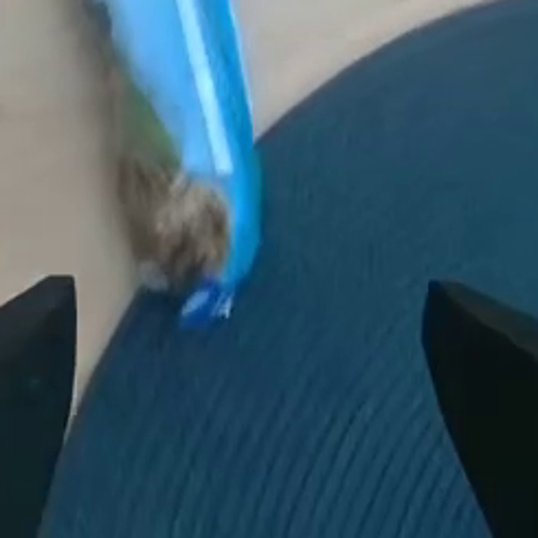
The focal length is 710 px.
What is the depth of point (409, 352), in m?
0.190
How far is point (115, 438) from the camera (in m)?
0.172
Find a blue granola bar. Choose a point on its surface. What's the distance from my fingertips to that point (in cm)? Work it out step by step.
Where the fingertips would meet: pixel (250, 332), depth ≈ 10.9 cm
Blue granola bar: pixel (172, 62), depth ≈ 15.1 cm
Forward = object depth - fingertip depth = 15.1 - 10.9 = 4.2 cm
Right of the fingertips ≈ -1.2 cm
Down from the fingertips ≈ -5.0 cm
Total distance = sqrt(forward^2 + right^2 + down^2) = sqrt(4.2^2 + (-1.2)^2 + (-5.0)^2) = 6.6 cm
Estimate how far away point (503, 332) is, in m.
0.084
